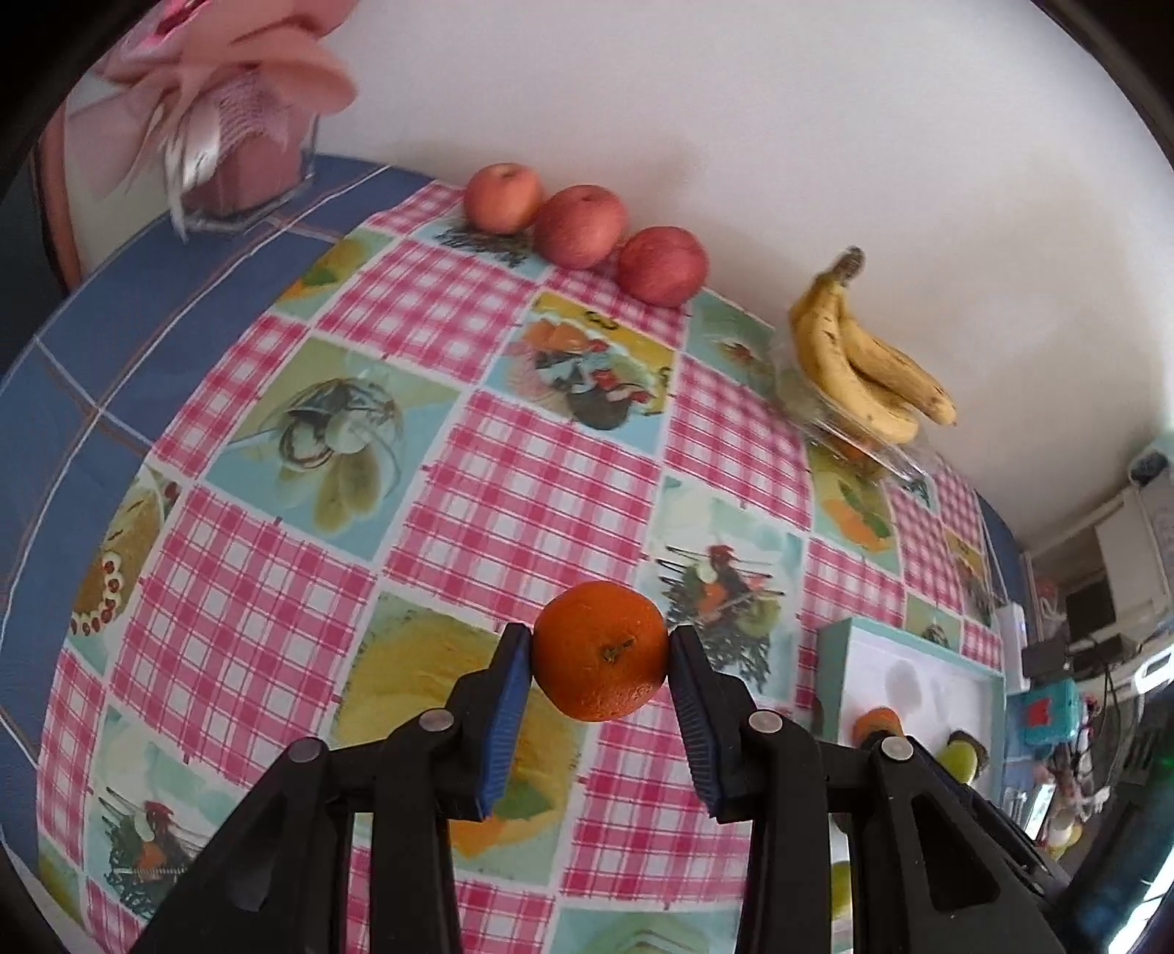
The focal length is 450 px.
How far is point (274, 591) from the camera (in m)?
0.169
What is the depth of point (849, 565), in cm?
30.0
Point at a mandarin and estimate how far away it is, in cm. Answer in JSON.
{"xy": [601, 637], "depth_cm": 10.8}
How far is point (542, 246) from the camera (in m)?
0.325
